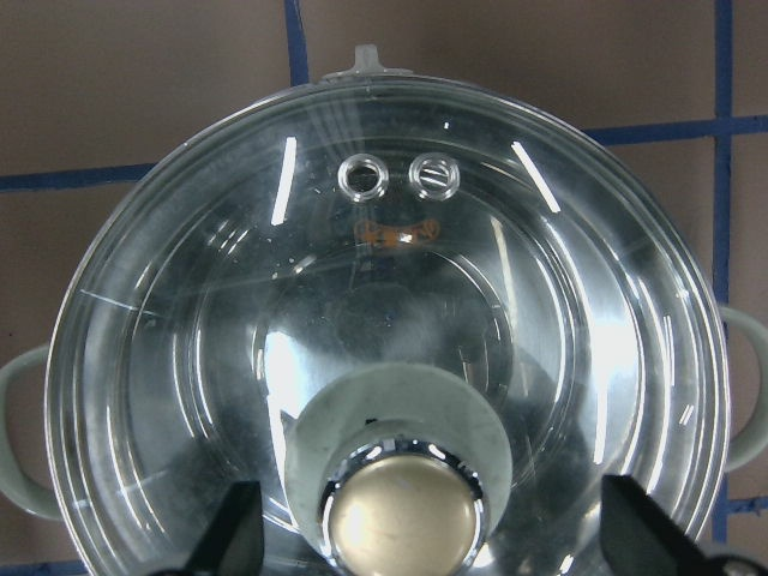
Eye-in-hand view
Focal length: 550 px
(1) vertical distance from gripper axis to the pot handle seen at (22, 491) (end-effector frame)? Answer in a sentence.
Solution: In the gripper's frame, the pot handle seen at (22, 491) sits relative to its pointing line, up or down, at 22 mm down.
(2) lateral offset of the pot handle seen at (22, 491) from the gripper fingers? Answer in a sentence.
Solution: Compared with the fingertips, the pot handle seen at (22, 491) sits off to the side by 149 mm to the left.
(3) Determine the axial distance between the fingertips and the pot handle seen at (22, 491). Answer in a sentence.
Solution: In the pointing direction, the distance still to close between the jaws and the pot handle seen at (22, 491) is 46 mm.
